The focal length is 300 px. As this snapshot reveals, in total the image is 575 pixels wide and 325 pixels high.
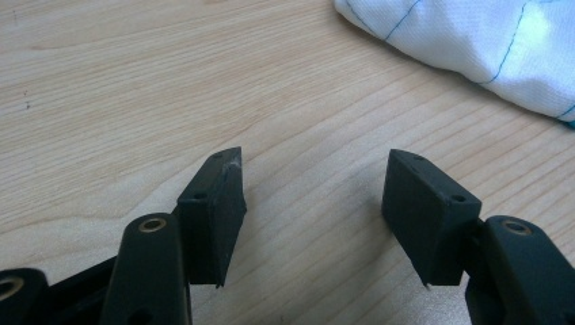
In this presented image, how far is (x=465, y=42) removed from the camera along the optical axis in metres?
0.12

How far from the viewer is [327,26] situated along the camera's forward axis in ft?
0.52

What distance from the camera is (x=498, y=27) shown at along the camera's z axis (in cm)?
12.2

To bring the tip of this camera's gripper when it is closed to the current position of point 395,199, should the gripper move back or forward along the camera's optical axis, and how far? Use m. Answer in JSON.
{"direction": "back", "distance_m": 0.027}

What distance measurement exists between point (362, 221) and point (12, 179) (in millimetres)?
134

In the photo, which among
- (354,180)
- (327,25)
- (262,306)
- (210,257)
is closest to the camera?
(210,257)

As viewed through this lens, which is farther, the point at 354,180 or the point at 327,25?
the point at 327,25

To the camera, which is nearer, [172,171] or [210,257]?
[210,257]

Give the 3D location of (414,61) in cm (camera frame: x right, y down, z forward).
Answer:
(6.3, -5.0, 14.5)

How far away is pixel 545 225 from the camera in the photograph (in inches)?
4.13

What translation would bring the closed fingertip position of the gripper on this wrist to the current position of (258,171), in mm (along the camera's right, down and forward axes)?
(-21, -4, 1)

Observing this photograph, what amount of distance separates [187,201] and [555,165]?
140 millimetres

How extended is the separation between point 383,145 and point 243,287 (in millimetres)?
76

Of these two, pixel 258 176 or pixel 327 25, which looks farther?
pixel 327 25

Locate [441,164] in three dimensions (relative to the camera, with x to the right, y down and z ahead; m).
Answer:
(0.061, 0.001, 0.117)

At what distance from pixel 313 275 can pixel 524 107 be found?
11.7cm

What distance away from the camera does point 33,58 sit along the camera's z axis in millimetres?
145

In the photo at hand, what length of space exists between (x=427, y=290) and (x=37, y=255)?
0.13m

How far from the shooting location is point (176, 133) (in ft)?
0.41

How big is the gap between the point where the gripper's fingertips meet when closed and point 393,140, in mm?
40

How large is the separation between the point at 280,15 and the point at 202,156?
9.5 centimetres

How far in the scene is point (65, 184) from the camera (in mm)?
111

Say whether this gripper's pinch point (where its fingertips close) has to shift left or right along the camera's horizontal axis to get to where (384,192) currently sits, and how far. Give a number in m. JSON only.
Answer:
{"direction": "right", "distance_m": 0.024}

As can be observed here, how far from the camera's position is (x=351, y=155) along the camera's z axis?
0.12m

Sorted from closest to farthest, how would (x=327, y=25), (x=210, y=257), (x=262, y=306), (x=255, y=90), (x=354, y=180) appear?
(x=210, y=257) → (x=262, y=306) → (x=354, y=180) → (x=255, y=90) → (x=327, y=25)

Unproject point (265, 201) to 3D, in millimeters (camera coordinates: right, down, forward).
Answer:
(-8, 14, 109)

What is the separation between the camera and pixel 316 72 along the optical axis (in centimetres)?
14.1
